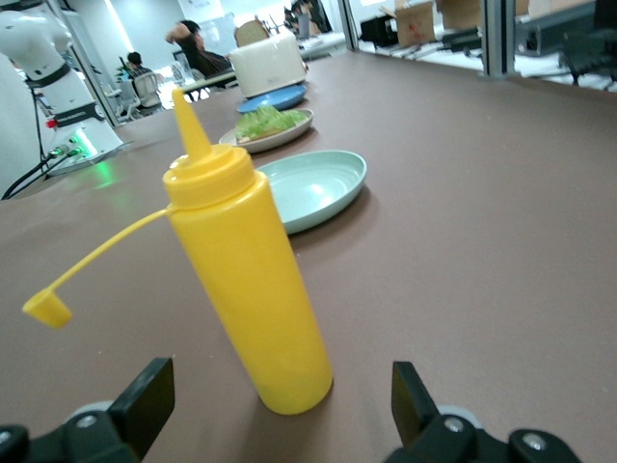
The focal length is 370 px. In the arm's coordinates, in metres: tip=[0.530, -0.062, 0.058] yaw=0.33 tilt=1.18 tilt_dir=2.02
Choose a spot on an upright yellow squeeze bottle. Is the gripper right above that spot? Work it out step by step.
Upright yellow squeeze bottle: at (246, 280)
Where the gripper would land: (322, 444)
Offset right in the picture ~ -0.007 m
Offset up in the picture ~ 0.019 m
Picture right, in the arm's axes = (cos(yaw), sin(yaw)) = (cos(0.33), sin(0.33)) = (0.946, 0.324)
Picture up, in the arm's axes = (-sin(yaw), cos(yaw)) = (-0.324, 0.946)
Move = offset right * picture right + offset up * picture up = -0.007 * (0.946, 0.324) + 0.019 * (-0.324, 0.946) = (-0.013, 0.016) m
New position = tip + move = (0.530, -0.062) + (-0.013, 0.016) = (0.517, -0.046) m
Distance to move = sqrt((-0.013)**2 + 0.016**2) = 0.021 m
Lined up (within 0.02 m)? 0.021 >= 0.02, so no
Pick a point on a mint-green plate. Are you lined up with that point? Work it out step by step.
Mint-green plate: at (314, 189)
Where the gripper would land: (322, 444)
Offset right in the picture ~ 0.004 m
Offset up in the picture ~ 0.317 m
Picture right, in the arm's axes = (cos(yaw), sin(yaw)) = (cos(0.33), sin(0.33)) = (0.946, 0.324)
Picture up, in the arm's axes = (-sin(yaw), cos(yaw)) = (-0.324, 0.946)
Move = offset right * picture right + offset up * picture up = 0.004 * (0.946, 0.324) + 0.317 * (-0.324, 0.946) = (-0.099, 0.301) m
New position = tip + move = (0.530, -0.062) + (-0.099, 0.301) = (0.431, 0.239) m
Distance to move = sqrt((-0.099)**2 + 0.301**2) = 0.317 m
Lined up (within 0.02 m)? 0.317 >= 0.02, so no
